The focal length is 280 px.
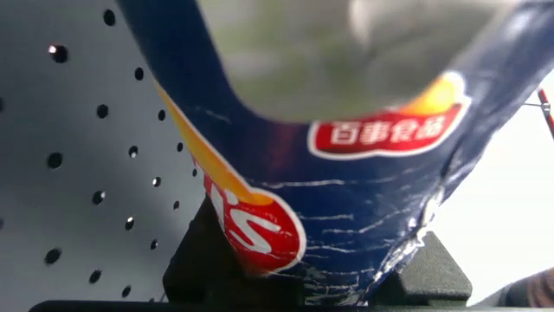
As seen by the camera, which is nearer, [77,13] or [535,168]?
[77,13]

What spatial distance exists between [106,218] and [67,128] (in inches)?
1.59

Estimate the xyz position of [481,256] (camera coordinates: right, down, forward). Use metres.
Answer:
(0.167, 0.079, 0.231)

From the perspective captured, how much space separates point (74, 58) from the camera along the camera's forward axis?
9.3cm

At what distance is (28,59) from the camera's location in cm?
8.0

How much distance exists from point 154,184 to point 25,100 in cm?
7.0

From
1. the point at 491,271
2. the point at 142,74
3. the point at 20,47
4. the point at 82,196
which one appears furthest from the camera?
the point at 491,271

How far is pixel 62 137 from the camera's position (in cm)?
9.3

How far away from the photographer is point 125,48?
11.3cm

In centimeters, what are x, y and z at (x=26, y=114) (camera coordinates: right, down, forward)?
(-7.3, -1.3, 8.1)

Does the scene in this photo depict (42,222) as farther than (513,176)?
No

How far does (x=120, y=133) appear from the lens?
116mm

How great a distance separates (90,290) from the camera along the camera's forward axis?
0.372 feet

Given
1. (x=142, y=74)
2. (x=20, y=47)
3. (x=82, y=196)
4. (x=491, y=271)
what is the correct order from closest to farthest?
(x=20, y=47) < (x=82, y=196) < (x=142, y=74) < (x=491, y=271)

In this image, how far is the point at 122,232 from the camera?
4.92 inches

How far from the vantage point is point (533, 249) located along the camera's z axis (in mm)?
232

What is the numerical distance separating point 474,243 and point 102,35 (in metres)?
0.292

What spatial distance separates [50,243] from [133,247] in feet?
0.138

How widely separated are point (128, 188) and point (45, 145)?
41 mm

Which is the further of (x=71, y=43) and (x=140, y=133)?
(x=140, y=133)

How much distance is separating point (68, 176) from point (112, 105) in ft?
0.101

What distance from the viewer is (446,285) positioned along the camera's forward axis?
0.069 metres

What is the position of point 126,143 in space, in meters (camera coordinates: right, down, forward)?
(-0.064, -0.007, 0.120)
